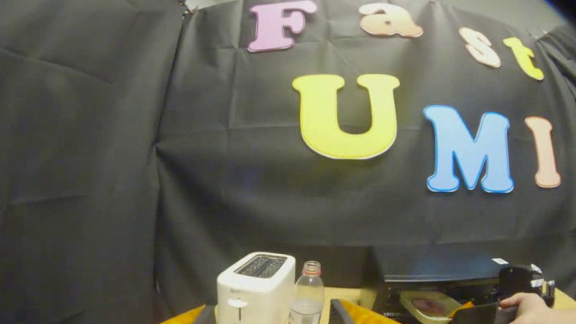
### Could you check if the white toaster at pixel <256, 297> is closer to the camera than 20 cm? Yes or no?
No

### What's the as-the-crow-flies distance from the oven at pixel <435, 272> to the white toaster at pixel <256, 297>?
Roughly 35.9 cm

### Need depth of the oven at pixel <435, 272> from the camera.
Roughly 38.2 cm

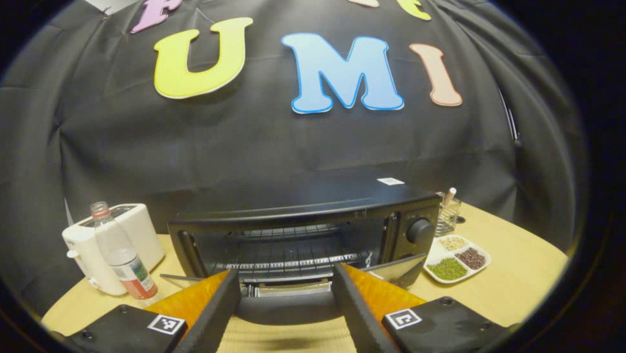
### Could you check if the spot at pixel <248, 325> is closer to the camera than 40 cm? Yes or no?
Yes

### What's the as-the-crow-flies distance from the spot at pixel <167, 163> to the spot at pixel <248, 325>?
Roughly 52.4 cm

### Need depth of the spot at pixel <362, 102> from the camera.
Roughly 56.6 cm

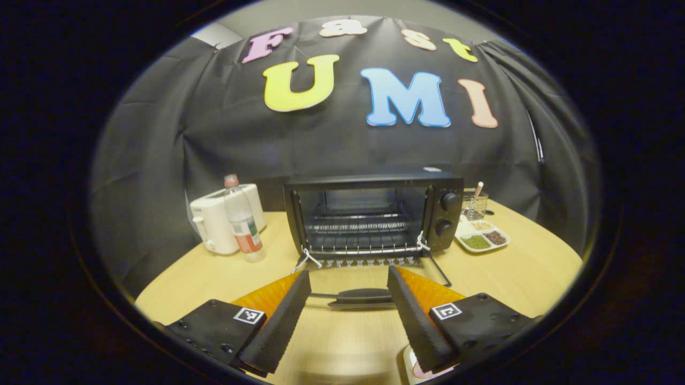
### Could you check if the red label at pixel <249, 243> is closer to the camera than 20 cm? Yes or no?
No

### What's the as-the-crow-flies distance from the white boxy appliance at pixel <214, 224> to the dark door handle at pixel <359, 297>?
Roughly 38.6 cm

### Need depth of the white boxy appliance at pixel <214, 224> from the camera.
Roughly 34.1 cm

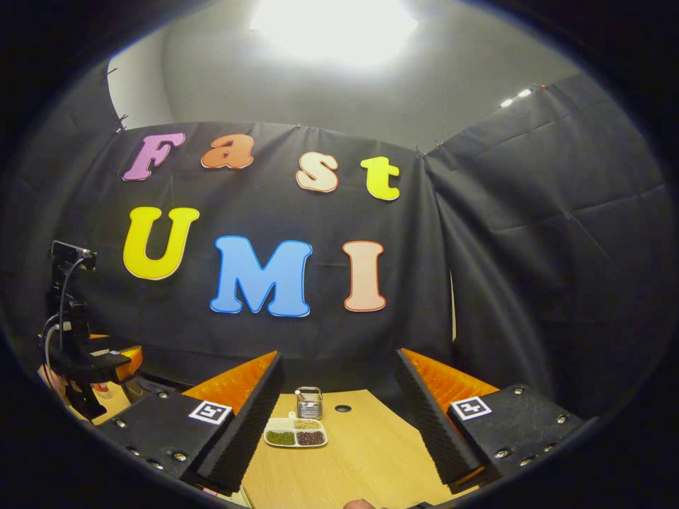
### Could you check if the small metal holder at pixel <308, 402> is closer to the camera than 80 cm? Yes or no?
Yes

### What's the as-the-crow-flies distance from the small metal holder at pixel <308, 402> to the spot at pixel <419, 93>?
Roughly 264.2 cm

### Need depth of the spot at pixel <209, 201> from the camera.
Roughly 77.1 cm

